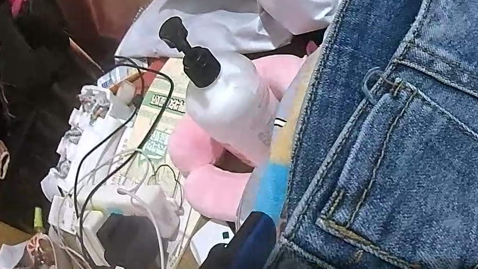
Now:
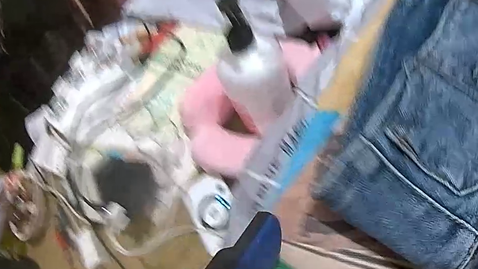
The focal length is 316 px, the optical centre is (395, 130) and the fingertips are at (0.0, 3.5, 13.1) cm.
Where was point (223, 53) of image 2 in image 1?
[190, 88]
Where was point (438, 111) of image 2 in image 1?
[425, 148]
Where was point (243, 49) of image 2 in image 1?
[214, 77]
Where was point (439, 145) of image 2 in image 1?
[421, 211]
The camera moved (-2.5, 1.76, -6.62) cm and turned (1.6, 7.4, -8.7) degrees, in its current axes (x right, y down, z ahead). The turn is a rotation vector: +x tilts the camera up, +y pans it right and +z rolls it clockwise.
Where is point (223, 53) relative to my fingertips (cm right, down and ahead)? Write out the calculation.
In image 1: (190, 88)
Lens distortion: too large to triangulate
Depth by eye ≈ 26.0 cm
Right of the camera ≈ -16.2 cm
Down from the camera ≈ -7.3 cm
Offset = (right, down, depth) − fingertips = (-16.2, -7.3, 26.0) − (0.0, 3.5, 13.1) = (-16.2, -10.8, 12.9) cm
Would closing now pinch that exact spot? no
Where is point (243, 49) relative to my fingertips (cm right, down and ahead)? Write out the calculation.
In image 1: (214, 77)
Lens distortion: too large to triangulate
Depth by eye ≈ 25.6 cm
Right of the camera ≈ -13.8 cm
Down from the camera ≈ -7.4 cm
Offset = (right, down, depth) − fingertips = (-13.8, -7.4, 25.6) − (0.0, 3.5, 13.1) = (-13.8, -10.9, 12.5) cm
Would closing now pinch that exact spot? no
